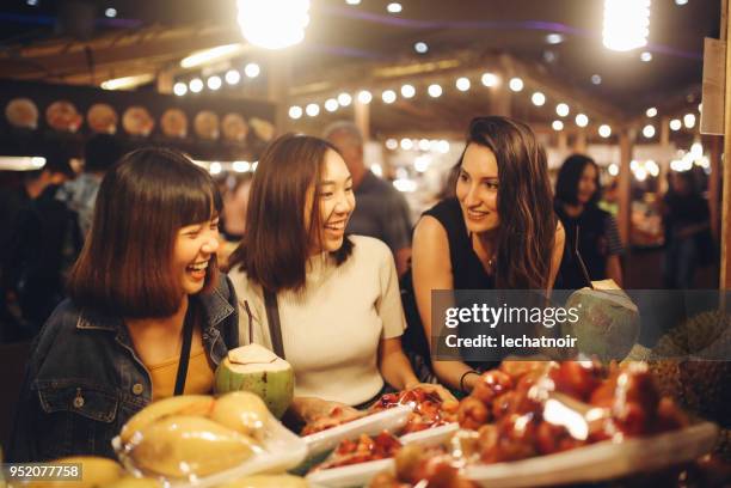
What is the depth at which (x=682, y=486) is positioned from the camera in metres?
1.13

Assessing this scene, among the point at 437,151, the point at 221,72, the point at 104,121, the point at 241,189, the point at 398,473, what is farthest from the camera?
the point at 437,151

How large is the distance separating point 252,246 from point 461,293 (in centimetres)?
80

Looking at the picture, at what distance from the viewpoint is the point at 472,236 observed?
8.11ft

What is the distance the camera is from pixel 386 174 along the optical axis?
15.6m

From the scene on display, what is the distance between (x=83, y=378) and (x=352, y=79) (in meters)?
8.57

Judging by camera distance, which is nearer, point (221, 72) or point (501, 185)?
point (501, 185)

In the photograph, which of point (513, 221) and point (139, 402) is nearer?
point (139, 402)

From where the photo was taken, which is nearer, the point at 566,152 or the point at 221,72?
the point at 221,72

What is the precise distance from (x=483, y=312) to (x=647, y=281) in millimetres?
9438

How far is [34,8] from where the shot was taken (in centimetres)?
779

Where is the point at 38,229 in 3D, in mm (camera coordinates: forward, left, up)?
(4359, 2249, 103)

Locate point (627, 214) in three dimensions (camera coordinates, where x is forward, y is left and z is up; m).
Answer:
(11.80, -4.89, 0.55)

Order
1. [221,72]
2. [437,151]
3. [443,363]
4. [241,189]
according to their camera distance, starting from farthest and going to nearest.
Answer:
[437,151] > [221,72] > [241,189] > [443,363]

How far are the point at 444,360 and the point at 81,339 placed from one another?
1209 millimetres

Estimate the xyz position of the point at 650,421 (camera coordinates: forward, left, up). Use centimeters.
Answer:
(98, -44, -28)

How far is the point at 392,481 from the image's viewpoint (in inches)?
45.1

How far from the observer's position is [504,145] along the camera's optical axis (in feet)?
7.67

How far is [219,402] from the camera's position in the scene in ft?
4.29

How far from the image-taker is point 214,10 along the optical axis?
6.51 meters

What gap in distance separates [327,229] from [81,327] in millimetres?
876

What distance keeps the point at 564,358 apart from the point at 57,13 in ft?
23.9

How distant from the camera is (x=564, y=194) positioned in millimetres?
4504
